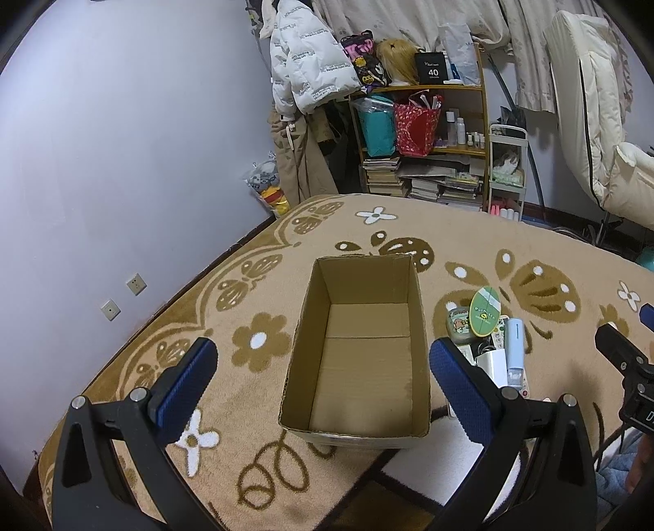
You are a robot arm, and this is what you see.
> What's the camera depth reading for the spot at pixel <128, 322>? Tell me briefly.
Approximately 39.4 inches.
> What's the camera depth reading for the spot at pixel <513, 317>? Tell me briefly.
Approximately 12.9 inches.
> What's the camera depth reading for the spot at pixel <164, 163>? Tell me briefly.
Approximately 39.3 inches.
